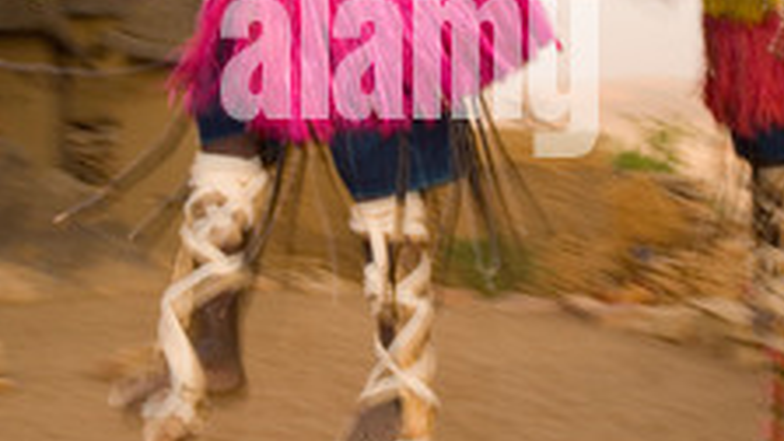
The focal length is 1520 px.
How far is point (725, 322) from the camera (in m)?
8.60
